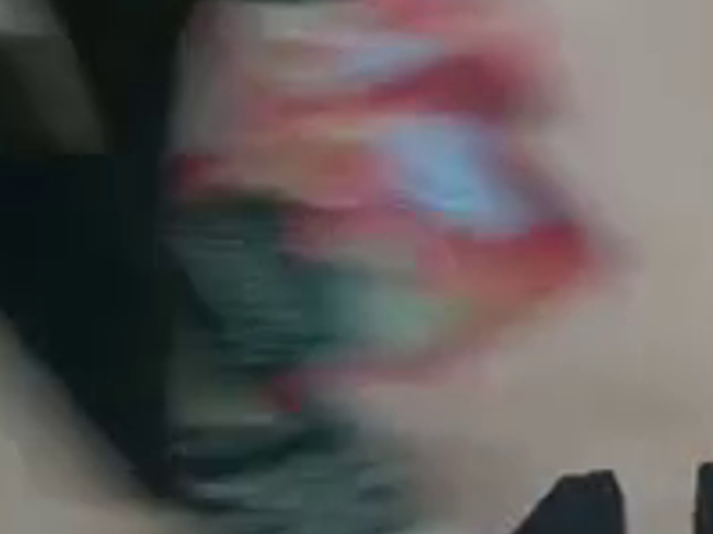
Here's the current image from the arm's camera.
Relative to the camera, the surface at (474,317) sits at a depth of 22.4 cm.
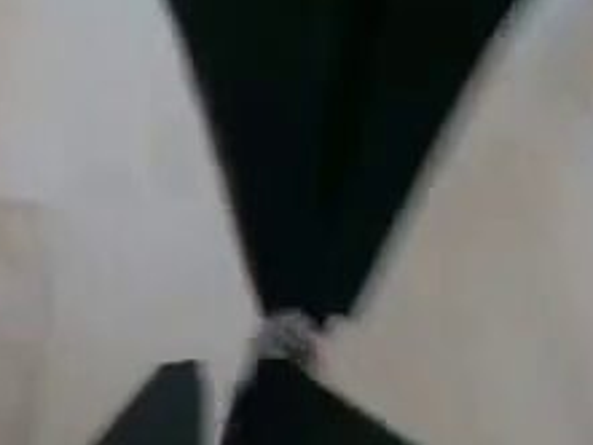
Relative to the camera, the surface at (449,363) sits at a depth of 20.7 cm.
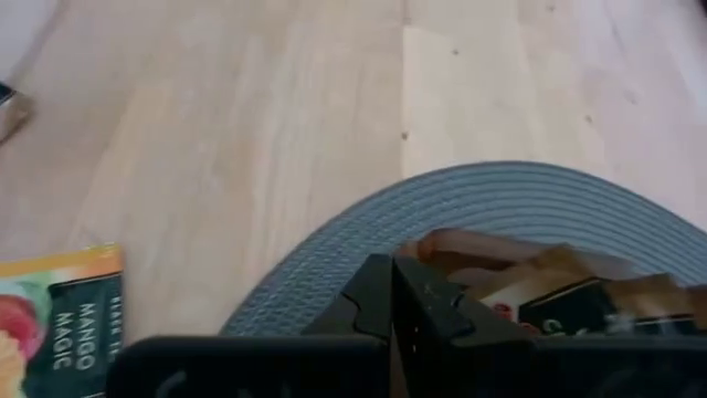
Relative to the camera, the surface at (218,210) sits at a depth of 16.1 cm.
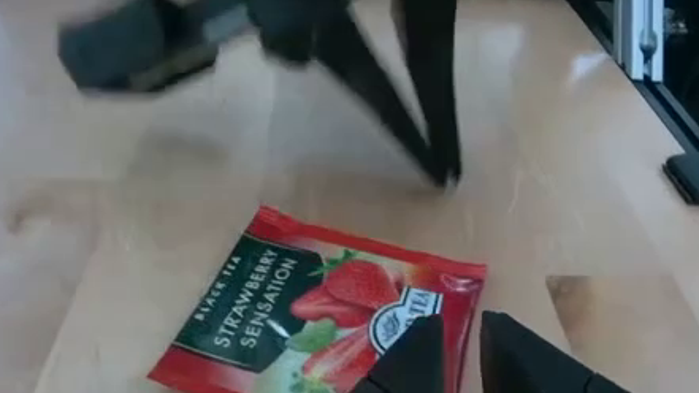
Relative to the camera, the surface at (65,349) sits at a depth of 14.1 cm.
